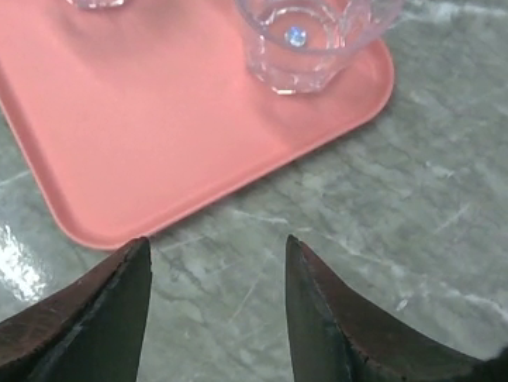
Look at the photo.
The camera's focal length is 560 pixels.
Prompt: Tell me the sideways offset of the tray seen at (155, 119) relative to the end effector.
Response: 1.7 inches left

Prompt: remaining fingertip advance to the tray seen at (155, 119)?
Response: About 6.4 inches

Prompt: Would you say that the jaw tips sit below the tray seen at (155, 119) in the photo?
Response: Yes

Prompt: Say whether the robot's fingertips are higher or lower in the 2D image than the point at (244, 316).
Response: Higher

